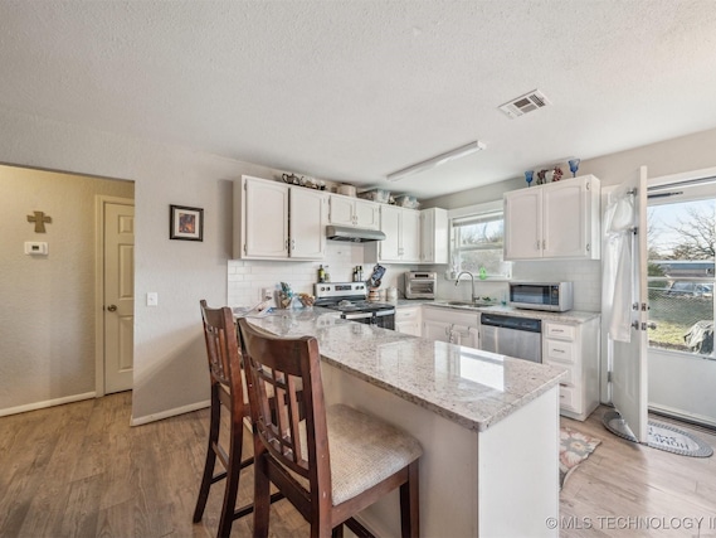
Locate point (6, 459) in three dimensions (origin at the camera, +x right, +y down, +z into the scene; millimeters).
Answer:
(-2405, 1309, 2242)

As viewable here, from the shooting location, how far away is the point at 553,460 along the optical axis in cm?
116

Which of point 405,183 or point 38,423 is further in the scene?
point 405,183

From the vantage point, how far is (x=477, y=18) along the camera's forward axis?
1379mm

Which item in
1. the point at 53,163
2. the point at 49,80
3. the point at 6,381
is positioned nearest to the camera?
the point at 49,80

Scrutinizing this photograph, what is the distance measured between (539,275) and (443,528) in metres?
3.08

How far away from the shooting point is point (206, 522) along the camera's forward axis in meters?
1.66

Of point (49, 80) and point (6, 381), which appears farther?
point (6, 381)

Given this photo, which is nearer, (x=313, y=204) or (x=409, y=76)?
(x=409, y=76)

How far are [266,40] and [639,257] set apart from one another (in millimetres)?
2854

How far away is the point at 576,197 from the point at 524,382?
8.34 ft

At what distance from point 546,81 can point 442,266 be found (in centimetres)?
292

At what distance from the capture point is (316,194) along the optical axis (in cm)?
346

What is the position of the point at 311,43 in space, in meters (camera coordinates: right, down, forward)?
(-0.23, -1.15, 1.58)

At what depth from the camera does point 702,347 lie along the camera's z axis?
2461mm

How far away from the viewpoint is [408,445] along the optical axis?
1.06m

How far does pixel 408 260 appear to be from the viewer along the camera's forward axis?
14.2 ft

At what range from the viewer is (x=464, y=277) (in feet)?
13.7

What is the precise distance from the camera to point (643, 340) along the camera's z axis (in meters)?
2.16

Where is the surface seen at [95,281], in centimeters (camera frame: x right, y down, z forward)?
(-277, 13, 340)

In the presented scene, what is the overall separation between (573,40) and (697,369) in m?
2.88

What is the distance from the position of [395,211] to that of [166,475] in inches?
137

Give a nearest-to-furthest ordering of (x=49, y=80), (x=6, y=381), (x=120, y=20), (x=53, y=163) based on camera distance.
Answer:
1. (x=120, y=20)
2. (x=49, y=80)
3. (x=53, y=163)
4. (x=6, y=381)
